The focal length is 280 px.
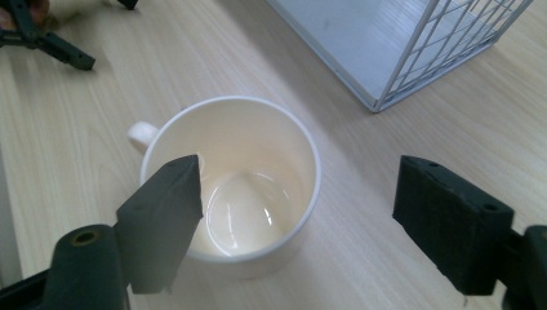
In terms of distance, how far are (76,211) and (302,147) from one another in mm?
182

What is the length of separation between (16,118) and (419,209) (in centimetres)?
32.6

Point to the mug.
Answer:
[258,160]

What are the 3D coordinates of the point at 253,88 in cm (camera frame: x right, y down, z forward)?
(-1.8, -6.1, 26.1)

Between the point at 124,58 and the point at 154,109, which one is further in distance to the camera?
the point at 124,58

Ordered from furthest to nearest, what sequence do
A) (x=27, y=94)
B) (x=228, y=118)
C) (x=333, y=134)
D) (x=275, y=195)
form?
(x=27, y=94) → (x=333, y=134) → (x=275, y=195) → (x=228, y=118)

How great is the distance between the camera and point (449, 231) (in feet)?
0.24

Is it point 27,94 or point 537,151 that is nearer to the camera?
point 537,151

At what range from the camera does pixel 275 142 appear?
176 millimetres

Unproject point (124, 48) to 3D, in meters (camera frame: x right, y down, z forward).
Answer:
(-0.153, -0.109, 0.287)

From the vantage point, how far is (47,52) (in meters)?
0.25

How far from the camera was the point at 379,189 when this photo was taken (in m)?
0.22

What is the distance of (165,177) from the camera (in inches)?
3.23

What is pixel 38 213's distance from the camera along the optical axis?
0.695 ft

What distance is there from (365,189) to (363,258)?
2.03 inches

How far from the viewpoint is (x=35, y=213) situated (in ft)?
0.69

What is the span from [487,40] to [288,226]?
264mm

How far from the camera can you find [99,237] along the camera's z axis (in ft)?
0.20
